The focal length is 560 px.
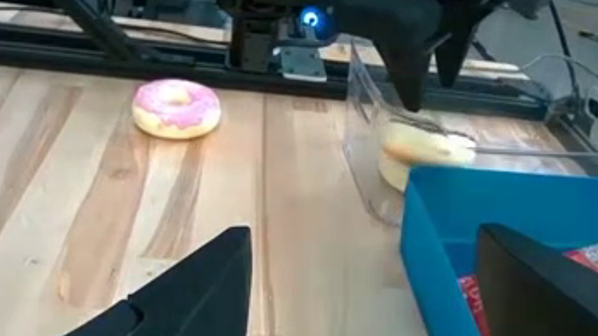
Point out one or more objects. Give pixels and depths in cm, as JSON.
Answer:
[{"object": "pink doughnut", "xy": [177, 109], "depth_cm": 53.2}, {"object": "container", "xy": [533, 129], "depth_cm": 66.4}]

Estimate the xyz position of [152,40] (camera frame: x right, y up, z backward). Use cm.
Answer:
(-17.1, 14.9, -66.5)

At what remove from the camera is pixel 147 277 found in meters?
0.38

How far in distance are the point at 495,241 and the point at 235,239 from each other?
1.78 inches

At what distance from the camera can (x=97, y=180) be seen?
46.4cm

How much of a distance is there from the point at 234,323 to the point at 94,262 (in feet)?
1.08

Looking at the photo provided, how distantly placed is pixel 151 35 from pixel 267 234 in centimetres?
40.8

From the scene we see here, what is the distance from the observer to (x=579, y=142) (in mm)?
633

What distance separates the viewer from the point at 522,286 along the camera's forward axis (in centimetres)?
8.6

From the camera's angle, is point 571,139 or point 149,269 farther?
point 571,139

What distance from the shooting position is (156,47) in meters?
0.65

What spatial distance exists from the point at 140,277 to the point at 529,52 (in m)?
3.45

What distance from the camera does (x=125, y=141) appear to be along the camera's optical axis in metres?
0.52

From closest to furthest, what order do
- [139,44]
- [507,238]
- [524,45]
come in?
[507,238] → [139,44] → [524,45]

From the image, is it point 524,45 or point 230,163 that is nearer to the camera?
point 230,163

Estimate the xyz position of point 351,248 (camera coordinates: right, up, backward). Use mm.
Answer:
(41, -62, -438)

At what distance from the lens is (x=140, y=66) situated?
62.0 cm

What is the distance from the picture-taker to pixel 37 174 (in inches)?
18.16
